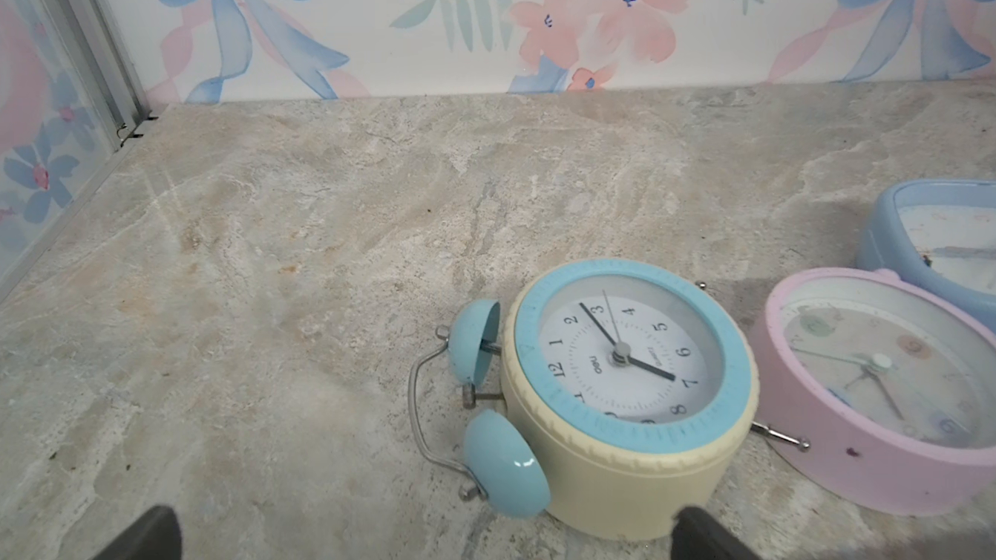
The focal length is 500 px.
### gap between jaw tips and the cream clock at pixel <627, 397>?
9.3 cm

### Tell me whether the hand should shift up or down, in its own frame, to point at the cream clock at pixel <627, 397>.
down

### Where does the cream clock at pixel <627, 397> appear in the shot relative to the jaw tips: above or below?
above

